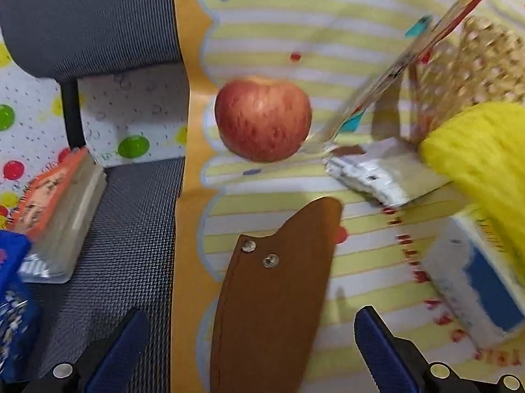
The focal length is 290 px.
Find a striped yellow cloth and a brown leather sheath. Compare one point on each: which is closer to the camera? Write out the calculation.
Striped yellow cloth: at (342, 11), depth ≈ 17.3 cm
Brown leather sheath: at (272, 326), depth ≈ 13.0 cm
Depths: 13.0 < 17.3
Answer: brown leather sheath
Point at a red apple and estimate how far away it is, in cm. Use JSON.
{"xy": [263, 118], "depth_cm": 18.8}
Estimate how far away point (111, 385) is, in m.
0.073
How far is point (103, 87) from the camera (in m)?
0.321
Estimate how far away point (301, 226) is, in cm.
15.6
